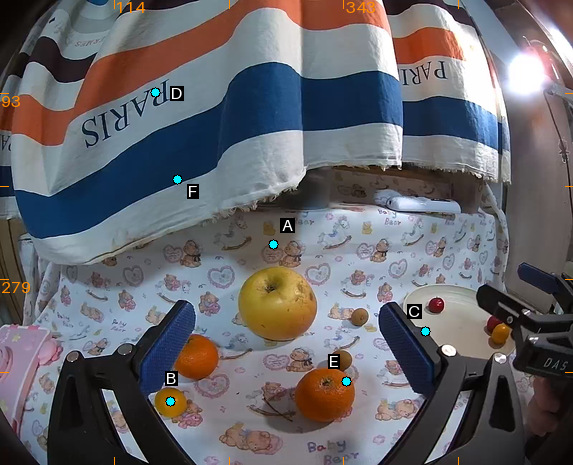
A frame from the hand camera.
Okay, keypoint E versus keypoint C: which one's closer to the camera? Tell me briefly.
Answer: Keypoint C is the nearer one.
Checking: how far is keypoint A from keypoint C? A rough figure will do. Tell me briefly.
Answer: Just about 22 centimetres.
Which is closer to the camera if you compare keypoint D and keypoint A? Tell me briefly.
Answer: Keypoint D.
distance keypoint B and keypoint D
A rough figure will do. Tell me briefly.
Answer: Roughly 31 centimetres in a straight line.
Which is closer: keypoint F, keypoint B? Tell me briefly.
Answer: Keypoint B is closer.
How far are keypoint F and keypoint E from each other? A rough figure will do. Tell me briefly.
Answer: Around 24 centimetres.
